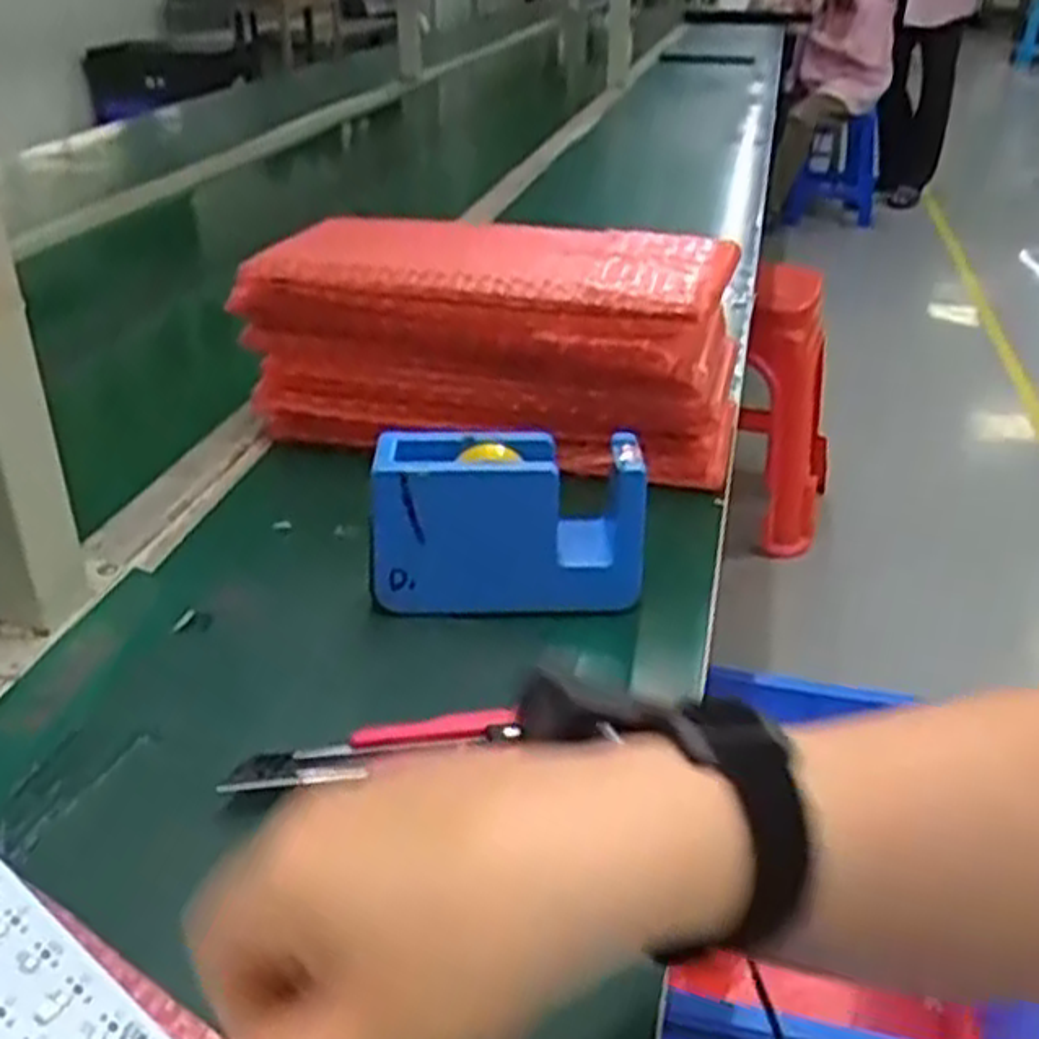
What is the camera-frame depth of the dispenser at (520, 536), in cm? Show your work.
Edge pixels: (369, 523), (646, 523)
Physical size across the line of sight ≈ 13.6 cm
Size in pixels = 646 - 369 = 277 px
Focal length ≈ 1090 px
Distance from the camera = focal length * physical size / size in pixels = 1090 * 13.6 / 277 = 53.5 cm
